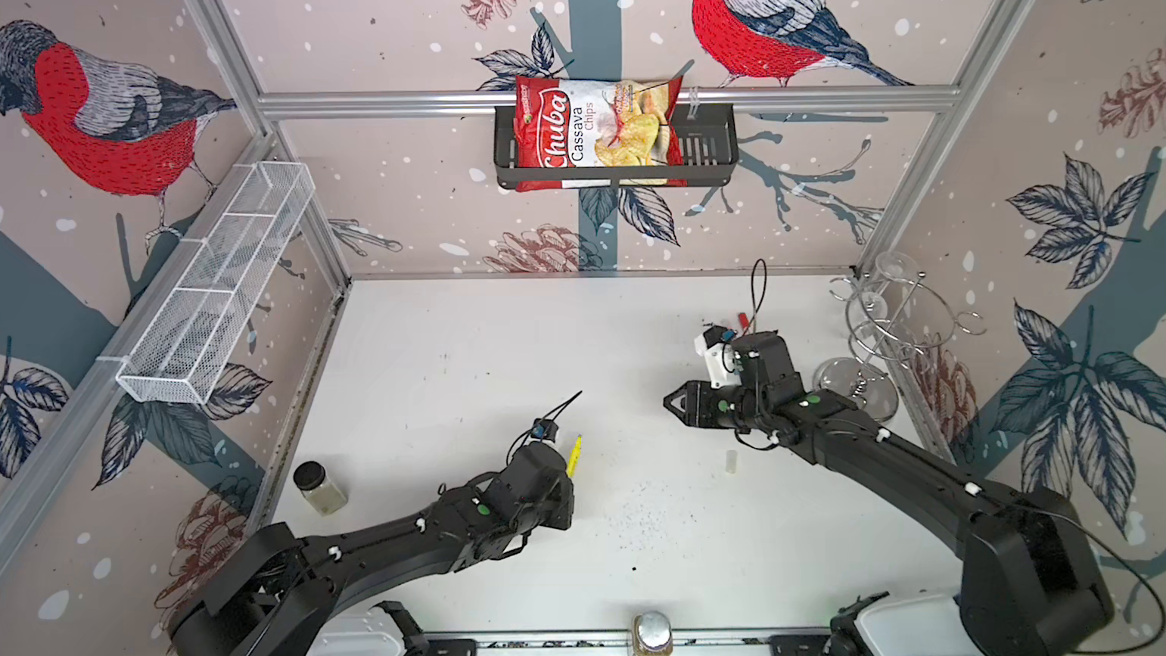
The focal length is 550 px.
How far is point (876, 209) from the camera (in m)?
1.147
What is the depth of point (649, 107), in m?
0.870
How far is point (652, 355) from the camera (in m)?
1.100
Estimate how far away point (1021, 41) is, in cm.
85.0
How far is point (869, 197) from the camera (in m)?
1.123
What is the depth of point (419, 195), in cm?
112.7
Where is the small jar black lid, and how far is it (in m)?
(310, 475), 0.844 m
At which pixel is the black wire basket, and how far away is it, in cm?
(711, 141), 96.3 cm
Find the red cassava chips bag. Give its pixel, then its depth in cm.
(569, 132), 89.9 cm
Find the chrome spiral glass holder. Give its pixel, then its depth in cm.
(895, 315), 116.2 cm
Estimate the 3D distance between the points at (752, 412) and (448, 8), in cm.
76.4
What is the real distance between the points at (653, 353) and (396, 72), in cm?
68.5
